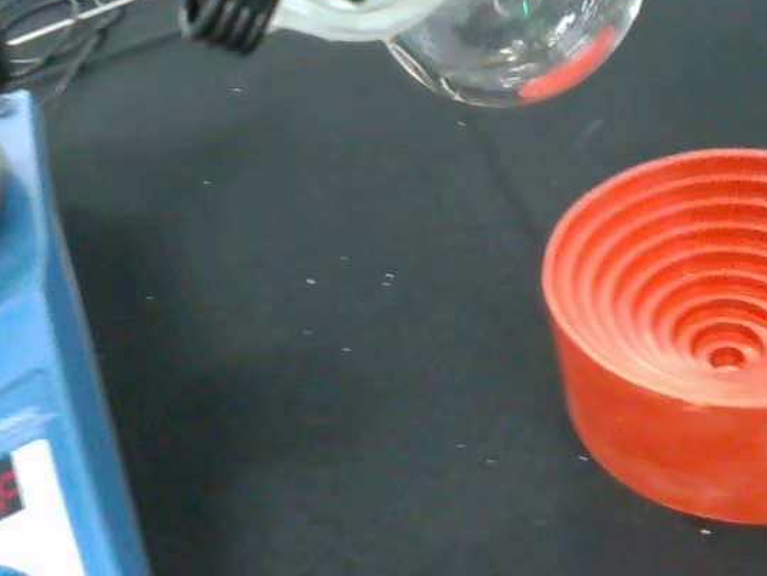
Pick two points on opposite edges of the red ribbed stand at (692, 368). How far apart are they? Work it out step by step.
Physical size ≈ 10.3 cm
Endpoints: (692, 151), (692, 513)
Apparent size = 513 − 151 = 362 px
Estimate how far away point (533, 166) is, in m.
0.35
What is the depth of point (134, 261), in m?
0.37
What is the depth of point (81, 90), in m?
0.49
